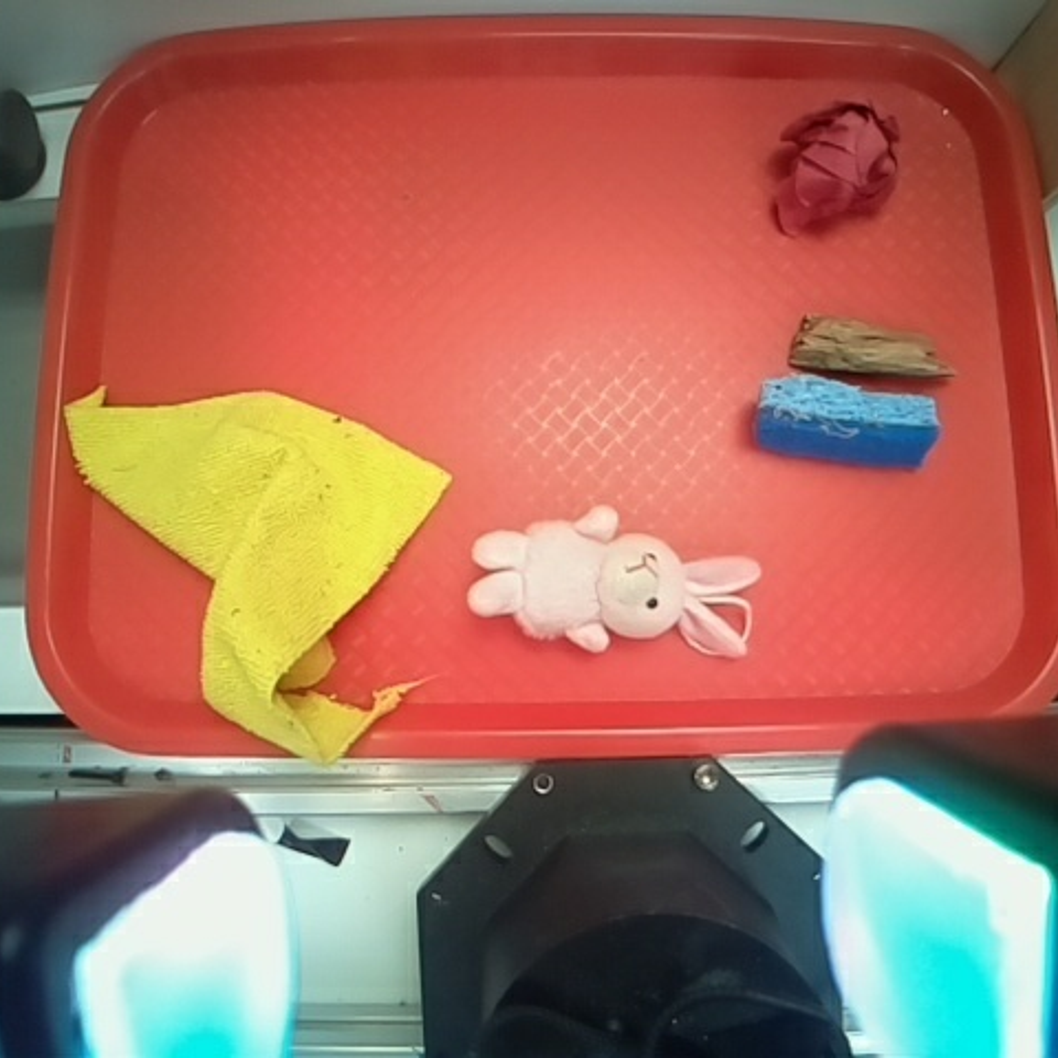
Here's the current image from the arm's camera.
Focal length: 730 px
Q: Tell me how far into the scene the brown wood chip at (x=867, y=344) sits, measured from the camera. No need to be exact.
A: 29 centimetres or so.
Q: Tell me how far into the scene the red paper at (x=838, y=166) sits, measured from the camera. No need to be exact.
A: 28 centimetres or so.
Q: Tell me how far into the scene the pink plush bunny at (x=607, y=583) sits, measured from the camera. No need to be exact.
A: 27 centimetres or so.
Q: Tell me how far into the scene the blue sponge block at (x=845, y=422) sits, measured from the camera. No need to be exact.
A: 27 centimetres or so.
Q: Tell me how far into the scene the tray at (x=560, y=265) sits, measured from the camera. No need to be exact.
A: 29 centimetres or so.
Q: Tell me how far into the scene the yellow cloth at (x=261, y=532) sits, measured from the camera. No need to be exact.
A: 26 centimetres or so.
